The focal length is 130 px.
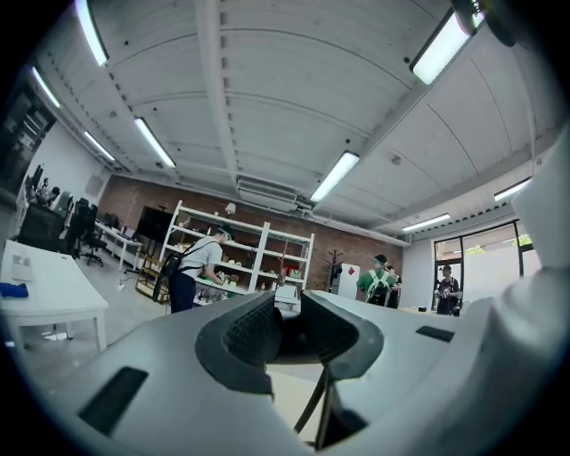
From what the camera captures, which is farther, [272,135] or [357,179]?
[357,179]

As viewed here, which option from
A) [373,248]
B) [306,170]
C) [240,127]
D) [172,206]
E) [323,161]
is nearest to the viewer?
[240,127]

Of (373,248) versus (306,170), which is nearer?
(306,170)

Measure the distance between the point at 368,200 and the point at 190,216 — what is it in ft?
13.752

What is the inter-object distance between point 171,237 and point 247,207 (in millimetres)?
1955

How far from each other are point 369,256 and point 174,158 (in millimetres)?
5821

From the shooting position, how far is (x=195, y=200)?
3.133 metres

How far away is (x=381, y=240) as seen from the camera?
12.711 ft

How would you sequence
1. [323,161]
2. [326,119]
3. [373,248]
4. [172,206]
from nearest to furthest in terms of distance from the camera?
[326,119] < [323,161] < [172,206] < [373,248]

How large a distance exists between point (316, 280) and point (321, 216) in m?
1.599

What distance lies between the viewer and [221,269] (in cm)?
269.0

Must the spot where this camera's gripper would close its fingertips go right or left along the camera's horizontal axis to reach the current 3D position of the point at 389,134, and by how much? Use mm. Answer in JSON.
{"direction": "right", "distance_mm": 1038}

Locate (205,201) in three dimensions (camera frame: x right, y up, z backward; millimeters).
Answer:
(-2159, 690, -3179)

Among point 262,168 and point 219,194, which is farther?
point 219,194

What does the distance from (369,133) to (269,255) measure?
2.759m

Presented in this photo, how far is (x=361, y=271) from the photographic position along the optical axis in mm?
3471

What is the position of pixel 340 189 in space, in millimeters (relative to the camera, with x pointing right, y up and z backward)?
(1070, 769, -2499)

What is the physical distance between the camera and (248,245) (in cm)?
281.6

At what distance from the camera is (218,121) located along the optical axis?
131.2 centimetres

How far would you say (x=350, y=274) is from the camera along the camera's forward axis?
9.080ft

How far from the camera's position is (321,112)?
120.6cm

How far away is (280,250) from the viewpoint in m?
3.165

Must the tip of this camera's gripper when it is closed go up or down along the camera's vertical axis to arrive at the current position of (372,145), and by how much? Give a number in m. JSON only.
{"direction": "up", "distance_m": 0.988}

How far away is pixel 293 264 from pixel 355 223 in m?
2.378

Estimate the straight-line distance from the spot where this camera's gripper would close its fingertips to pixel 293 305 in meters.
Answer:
3.257

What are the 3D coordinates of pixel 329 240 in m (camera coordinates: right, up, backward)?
(1.174, -0.360, -3.531)

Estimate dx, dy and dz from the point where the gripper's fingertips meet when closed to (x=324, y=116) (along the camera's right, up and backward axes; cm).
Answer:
(42.3, 133.2, -112.6)
